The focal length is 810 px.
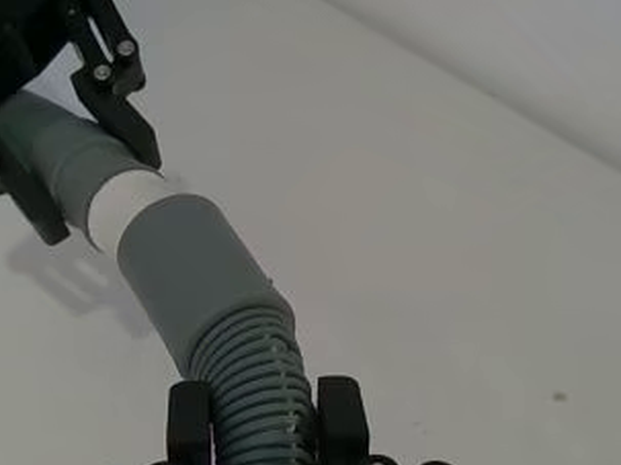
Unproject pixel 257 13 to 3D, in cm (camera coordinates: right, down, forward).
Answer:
(-4.2, -16.7, 64.0)

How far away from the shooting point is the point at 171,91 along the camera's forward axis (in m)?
0.549

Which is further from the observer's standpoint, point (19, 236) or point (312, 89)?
point (312, 89)

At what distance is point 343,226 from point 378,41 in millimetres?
209

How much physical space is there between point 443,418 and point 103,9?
8.44 inches

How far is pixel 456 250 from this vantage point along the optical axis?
0.429 m

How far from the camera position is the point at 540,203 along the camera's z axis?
45.9 cm

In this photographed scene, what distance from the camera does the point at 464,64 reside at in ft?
1.927

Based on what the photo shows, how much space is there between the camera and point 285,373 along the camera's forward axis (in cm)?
16.8

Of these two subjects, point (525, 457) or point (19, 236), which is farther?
point (19, 236)

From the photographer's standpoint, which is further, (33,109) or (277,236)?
(277,236)

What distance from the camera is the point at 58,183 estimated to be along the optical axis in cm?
21.5

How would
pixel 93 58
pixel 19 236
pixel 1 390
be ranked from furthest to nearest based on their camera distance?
pixel 19 236 > pixel 1 390 > pixel 93 58

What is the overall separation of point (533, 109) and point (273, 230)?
0.213 metres

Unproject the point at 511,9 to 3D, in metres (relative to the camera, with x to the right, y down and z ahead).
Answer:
(0.124, -0.139, 0.537)

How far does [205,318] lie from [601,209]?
33.3 centimetres

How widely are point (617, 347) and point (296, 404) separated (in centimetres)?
25.8

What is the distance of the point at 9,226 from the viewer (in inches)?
16.34

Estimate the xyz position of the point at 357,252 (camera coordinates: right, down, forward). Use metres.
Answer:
(0.024, 0.011, 0.426)

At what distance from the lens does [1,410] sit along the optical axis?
319 millimetres

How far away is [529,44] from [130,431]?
360 mm

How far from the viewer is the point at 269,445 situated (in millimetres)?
159

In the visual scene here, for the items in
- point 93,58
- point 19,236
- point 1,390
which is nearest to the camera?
point 93,58
